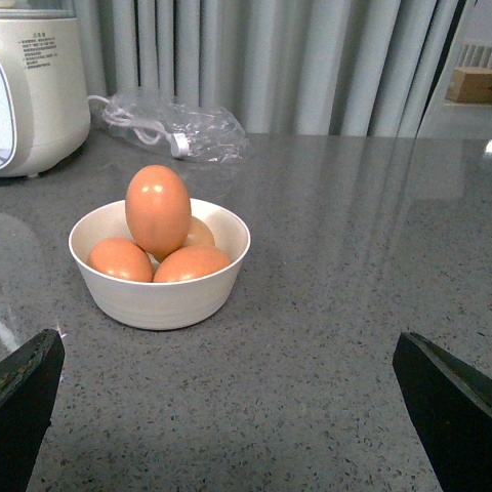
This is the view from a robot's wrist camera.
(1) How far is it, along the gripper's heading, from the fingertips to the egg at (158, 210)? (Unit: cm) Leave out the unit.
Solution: 15.6
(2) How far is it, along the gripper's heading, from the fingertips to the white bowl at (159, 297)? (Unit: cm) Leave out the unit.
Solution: 10.9
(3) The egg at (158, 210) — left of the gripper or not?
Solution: yep
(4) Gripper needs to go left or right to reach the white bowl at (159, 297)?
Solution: left
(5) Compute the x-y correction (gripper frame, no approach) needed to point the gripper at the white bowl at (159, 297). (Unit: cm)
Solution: left: 2.5, down: 6.7
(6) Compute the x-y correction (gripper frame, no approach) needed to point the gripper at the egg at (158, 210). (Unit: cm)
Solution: left: 2.7, down: 3.5
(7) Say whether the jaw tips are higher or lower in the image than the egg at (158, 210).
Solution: lower
